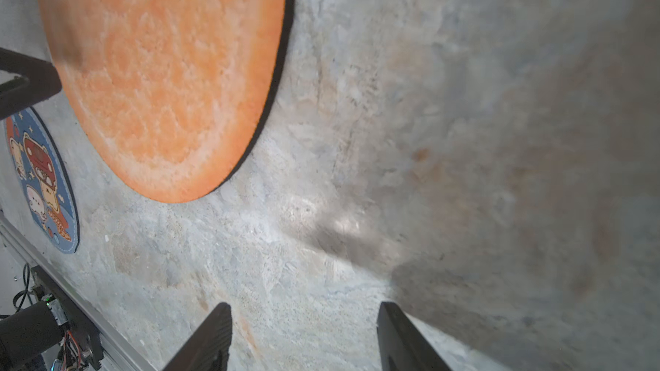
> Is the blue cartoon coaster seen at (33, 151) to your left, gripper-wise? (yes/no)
Yes
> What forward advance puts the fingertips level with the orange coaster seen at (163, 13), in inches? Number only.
2.9
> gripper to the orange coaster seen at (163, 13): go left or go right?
left
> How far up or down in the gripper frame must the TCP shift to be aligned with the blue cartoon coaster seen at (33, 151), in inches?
down: 1.0
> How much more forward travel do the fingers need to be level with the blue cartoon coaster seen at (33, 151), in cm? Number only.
20.1
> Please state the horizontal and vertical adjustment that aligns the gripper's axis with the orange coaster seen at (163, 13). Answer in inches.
left: 2.7, up: 3.8
